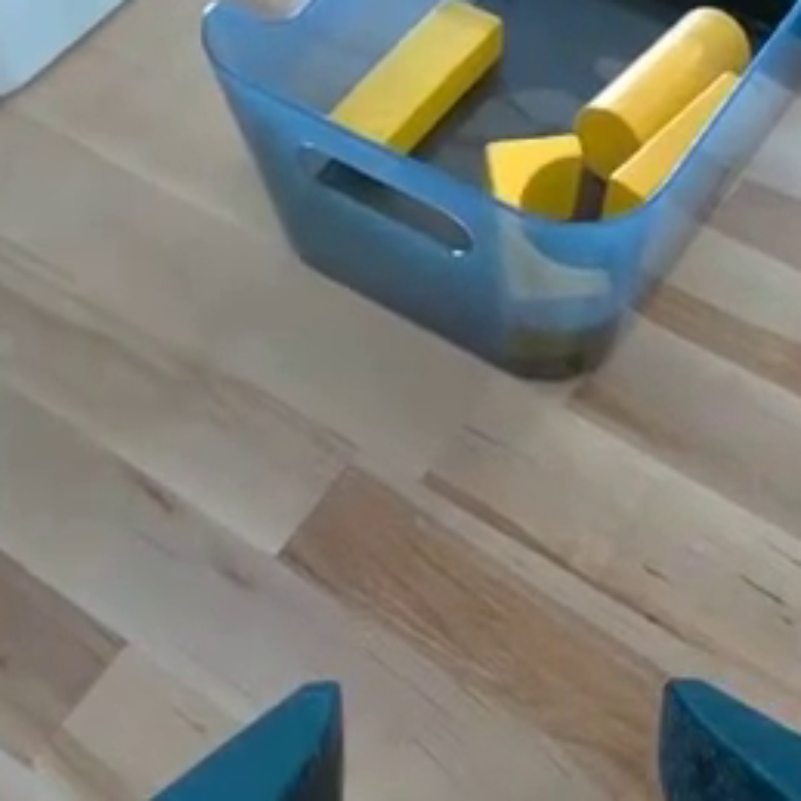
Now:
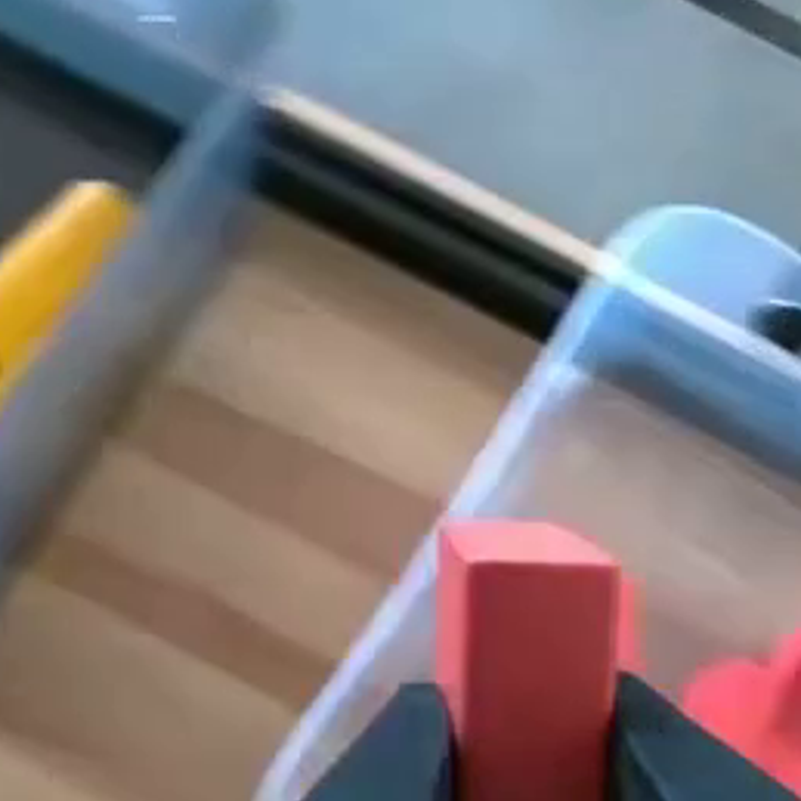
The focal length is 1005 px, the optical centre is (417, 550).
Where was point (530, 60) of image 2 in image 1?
out of view
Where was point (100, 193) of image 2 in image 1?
[711, 16]
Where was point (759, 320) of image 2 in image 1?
out of view
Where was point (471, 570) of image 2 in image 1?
moved
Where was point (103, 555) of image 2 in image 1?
[703, 306]
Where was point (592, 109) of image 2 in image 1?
out of view
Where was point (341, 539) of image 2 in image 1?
out of view
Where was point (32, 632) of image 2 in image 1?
[648, 359]
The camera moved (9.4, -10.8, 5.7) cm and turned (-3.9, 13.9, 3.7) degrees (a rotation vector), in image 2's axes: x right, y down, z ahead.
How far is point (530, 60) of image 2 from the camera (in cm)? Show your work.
In image 1: out of view, so can't triangulate
Depth by eye ~ 128.3 cm
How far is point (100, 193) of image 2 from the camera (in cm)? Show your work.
In image 1: (711, 16)
Lens distortion: small
Without the rotation = (711, 16) rotated by (3.9, -13.9, -3.7) degrees = (429, -64)
Parallax in x = 429 - 100 = 329 px
Pixels from centre = 429 - 417 = 12 px
Depth = (focal length * move right - pixels from centre * move ahead) / parallax = (1005 * 9.4 - 12 * 5.7) / 329 = (9447 - 68.4) / 329 = 9378.6 / 329 = 28.5 cm
